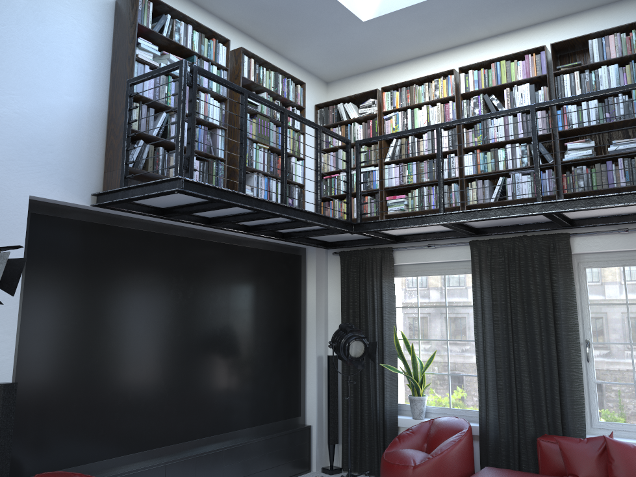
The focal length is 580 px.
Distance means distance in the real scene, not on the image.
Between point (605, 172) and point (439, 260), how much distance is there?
1801 millimetres

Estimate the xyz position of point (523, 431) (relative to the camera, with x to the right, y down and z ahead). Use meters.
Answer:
(1.86, 1.75, 5.30)

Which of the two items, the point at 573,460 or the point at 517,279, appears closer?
the point at 573,460

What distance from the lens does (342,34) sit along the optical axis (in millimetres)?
5909

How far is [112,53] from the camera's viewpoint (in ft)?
14.8

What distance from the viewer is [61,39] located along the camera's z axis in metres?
4.16

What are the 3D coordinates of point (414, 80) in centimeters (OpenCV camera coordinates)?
(104, -170, 615)

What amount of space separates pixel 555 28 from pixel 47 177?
4.82 meters

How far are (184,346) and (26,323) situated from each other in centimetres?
144

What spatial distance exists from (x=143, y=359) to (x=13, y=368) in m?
1.07

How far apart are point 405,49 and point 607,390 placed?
12.9 ft

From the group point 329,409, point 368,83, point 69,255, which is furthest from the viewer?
point 368,83

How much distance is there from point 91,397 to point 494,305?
361cm

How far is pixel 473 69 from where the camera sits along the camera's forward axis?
231 inches

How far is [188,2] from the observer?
5.25 m

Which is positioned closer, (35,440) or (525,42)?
(35,440)

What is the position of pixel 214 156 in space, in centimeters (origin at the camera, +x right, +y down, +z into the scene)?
(-90, -71, 497)

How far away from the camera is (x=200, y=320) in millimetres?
5244

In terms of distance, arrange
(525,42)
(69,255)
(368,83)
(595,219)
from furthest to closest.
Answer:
(368,83), (525,42), (595,219), (69,255)

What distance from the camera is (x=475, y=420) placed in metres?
5.76

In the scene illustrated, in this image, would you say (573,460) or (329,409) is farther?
(329,409)

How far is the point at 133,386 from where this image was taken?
461 centimetres

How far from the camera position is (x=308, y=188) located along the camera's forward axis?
6.62 meters
